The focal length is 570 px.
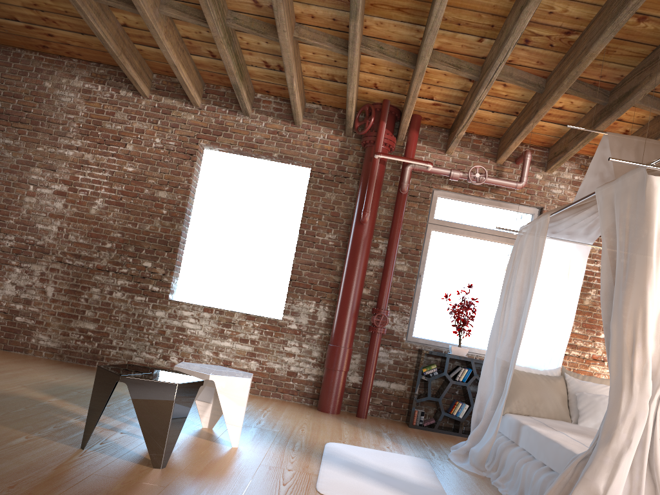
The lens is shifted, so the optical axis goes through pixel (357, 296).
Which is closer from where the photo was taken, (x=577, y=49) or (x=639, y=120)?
(x=577, y=49)

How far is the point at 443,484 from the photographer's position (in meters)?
3.98

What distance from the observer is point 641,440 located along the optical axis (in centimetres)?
294

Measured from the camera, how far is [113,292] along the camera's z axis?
6352 millimetres

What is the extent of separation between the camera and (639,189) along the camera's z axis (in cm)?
306

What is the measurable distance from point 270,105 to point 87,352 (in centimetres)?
345

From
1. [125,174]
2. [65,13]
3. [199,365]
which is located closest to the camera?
[199,365]

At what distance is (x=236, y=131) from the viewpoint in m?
6.47

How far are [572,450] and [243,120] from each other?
196 inches

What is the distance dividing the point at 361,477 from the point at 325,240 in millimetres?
3296

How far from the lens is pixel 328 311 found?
6.41 meters

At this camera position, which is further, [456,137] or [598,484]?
[456,137]

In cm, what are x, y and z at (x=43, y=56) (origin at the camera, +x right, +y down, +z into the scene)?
(-358, -273, 645)

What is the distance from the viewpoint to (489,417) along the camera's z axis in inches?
189

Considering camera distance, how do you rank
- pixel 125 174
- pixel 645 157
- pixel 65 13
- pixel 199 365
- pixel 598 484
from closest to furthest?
1. pixel 598 484
2. pixel 645 157
3. pixel 199 365
4. pixel 65 13
5. pixel 125 174

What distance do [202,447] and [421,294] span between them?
3.42m

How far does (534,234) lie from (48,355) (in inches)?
208

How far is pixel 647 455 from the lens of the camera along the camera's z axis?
9.52 feet

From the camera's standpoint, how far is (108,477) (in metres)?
2.90

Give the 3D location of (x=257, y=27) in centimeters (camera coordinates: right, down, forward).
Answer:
(-89, -235, 497)

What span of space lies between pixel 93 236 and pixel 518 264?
462 cm

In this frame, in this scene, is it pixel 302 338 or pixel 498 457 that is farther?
pixel 302 338

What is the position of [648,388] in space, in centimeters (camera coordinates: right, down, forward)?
(148, 47, 291)
